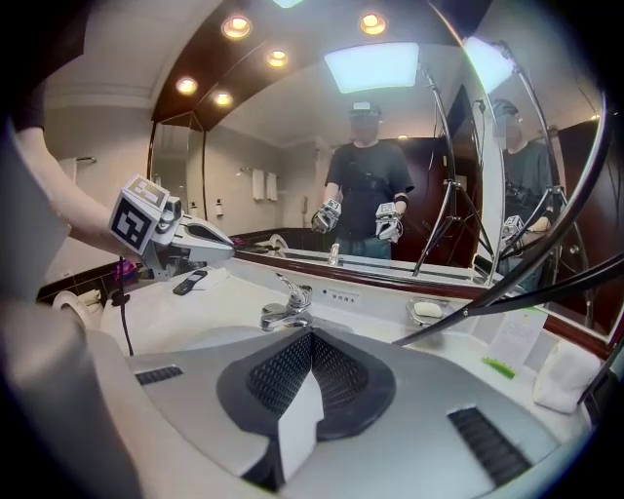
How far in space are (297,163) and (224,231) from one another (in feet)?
4.280

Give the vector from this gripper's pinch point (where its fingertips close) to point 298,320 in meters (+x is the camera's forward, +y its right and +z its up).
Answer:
(0.207, -0.025, -0.102)

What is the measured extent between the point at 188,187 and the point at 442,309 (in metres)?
1.752

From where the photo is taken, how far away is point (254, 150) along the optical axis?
153.4 cm

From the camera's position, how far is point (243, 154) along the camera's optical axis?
1.422m

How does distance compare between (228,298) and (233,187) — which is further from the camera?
(233,187)

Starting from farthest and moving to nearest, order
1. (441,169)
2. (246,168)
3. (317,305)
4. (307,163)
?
1. (307,163)
2. (246,168)
3. (441,169)
4. (317,305)

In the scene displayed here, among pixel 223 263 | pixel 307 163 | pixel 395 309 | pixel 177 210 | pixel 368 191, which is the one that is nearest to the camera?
pixel 177 210

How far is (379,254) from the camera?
896mm

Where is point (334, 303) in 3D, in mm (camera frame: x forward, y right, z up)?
(407, 62, -150)

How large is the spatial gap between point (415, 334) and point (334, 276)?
0.229 m

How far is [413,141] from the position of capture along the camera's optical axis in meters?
1.109

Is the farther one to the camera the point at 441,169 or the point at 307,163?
the point at 307,163

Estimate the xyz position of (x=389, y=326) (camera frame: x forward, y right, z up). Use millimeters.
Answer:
(328, 194, -190)

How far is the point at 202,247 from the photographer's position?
0.183 metres

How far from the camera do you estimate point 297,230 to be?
209.3cm

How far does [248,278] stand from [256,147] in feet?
5.747

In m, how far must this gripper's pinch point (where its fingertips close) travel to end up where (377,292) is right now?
0.290

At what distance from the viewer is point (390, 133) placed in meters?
1.213

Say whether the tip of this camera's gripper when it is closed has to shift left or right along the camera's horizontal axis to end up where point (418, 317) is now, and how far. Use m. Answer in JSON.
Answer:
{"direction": "right", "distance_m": 0.216}

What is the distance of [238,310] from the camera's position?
40.9cm

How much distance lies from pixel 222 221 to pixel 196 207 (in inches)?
11.85

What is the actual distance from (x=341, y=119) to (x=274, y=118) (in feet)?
2.545

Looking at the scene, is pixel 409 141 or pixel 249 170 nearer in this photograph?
pixel 409 141

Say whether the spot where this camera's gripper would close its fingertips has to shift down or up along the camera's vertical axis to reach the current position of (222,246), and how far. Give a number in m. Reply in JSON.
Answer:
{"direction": "up", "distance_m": 0.061}

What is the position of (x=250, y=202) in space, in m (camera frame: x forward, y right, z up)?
(1.606, -0.740, 0.577)

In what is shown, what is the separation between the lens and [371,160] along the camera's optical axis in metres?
0.763
